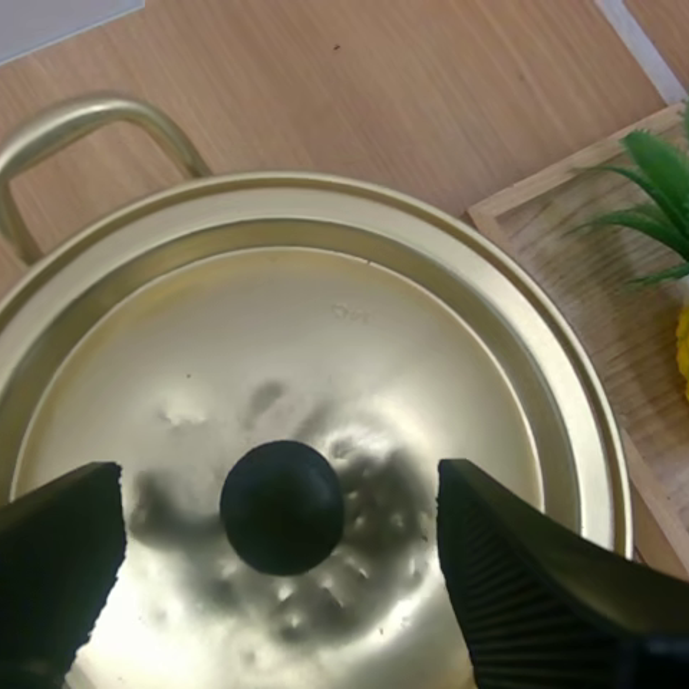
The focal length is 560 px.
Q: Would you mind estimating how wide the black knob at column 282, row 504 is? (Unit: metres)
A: Just about 0.028 m.
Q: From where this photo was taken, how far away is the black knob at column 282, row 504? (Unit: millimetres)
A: I'd estimate 124 mm.
